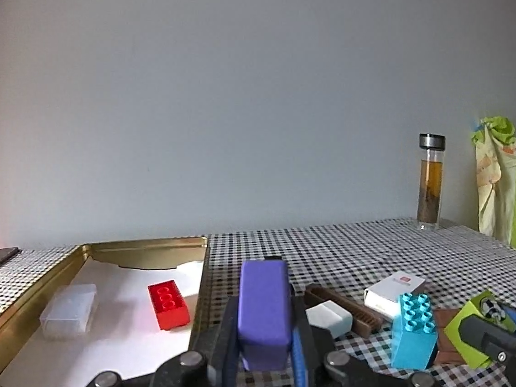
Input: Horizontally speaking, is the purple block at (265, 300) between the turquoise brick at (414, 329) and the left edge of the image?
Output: Yes.
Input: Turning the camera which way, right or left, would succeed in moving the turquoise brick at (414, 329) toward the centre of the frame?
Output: Right.
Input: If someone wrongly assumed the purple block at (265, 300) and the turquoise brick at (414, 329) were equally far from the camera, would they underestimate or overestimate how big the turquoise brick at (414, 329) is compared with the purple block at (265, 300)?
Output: Underestimate.
